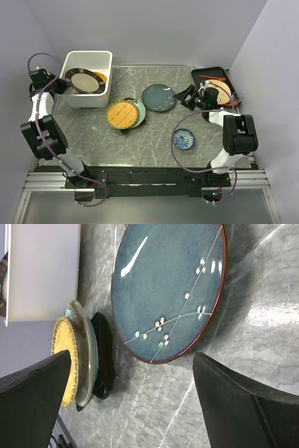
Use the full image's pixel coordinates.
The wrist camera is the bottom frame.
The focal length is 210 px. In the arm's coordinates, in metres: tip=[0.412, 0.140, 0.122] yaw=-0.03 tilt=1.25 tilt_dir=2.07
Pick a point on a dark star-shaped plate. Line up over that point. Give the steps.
Dark star-shaped plate: pixel (104, 357)
Where the gripper would land: (227, 353)
Gap right in the picture ≈ -0.222 m
Gap up in the picture ≈ -0.013 m
Picture right, in the arm's axes = (cos(yaw), sin(yaw)) = (cos(-0.03), sin(-0.03)) = (1.000, -0.030)
Picture up, in the arm's axes = (-sin(yaw), cos(yaw)) = (0.030, 1.000)
Move = gap right * picture right + gap up * picture up = -0.222 * (1.000, -0.030) + (-0.013) * (0.030, 1.000) = (-0.222, -0.006) m
Goal = tip + move = (0.412, 0.140) + (-0.222, -0.006) = (0.190, 0.134) m
Length of the move = sqrt((-0.222)^2 + (-0.006)^2) = 0.222 m
Already lined up (within 0.02 m)? 0.222 >= 0.02, so no
